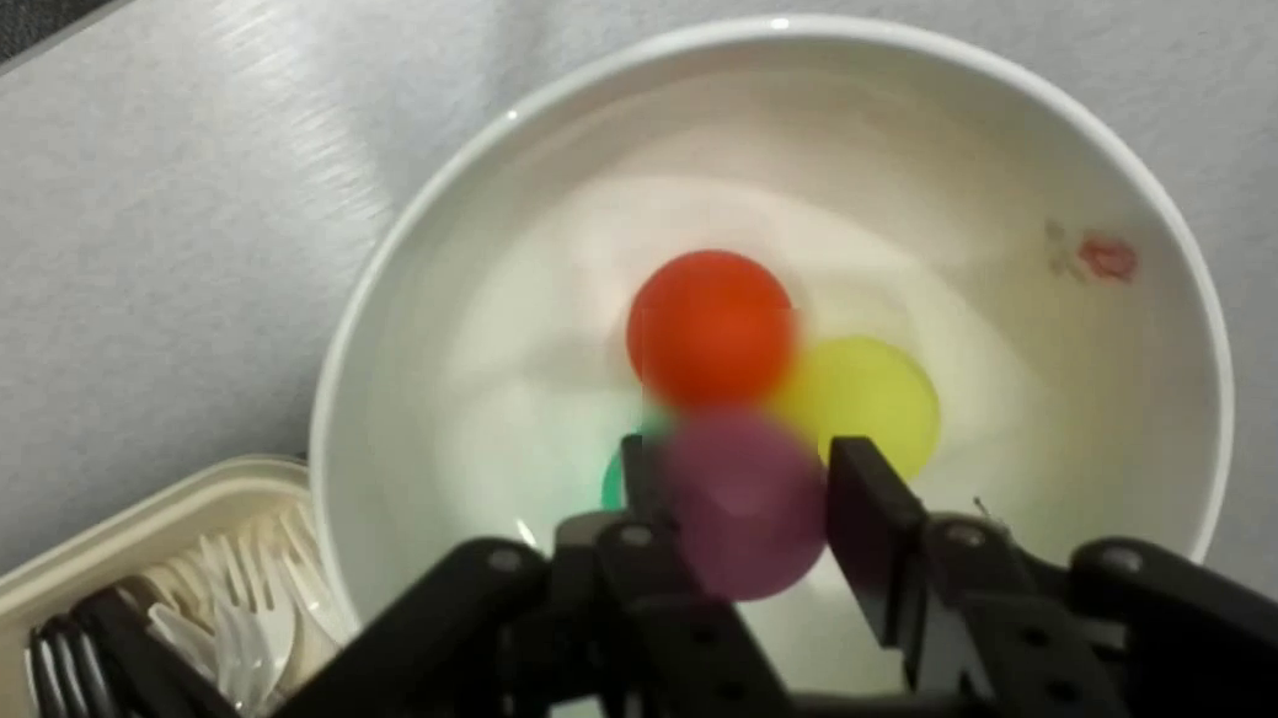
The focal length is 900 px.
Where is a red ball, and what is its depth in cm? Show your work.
Position in the image: (711, 321)
Edges: (626, 330), (797, 330)
Size in the image = 797 - 626 = 171 px
Physical size ≈ 4.2 cm
Depth = focal length · physical size / size in the image = 900 · 4.2 / 171 = 22.1 cm
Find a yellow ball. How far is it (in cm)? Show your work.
Position in the image: (886, 406)
Edges: (784, 388), (940, 417)
Size in the image = √((940 - 784)² + (417 - 388)²) = 159 px
Physical size ≈ 3.9 cm
Depth = focal length · physical size / size in the image = 900 · 3.9 / 159 = 22.1 cm
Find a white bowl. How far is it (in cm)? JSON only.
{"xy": [1087, 400], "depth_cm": 19.8}
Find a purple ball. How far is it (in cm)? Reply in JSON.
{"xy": [750, 523], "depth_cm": 17.3}
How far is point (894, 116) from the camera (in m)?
0.176
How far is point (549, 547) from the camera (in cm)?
24.6
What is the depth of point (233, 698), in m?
0.262
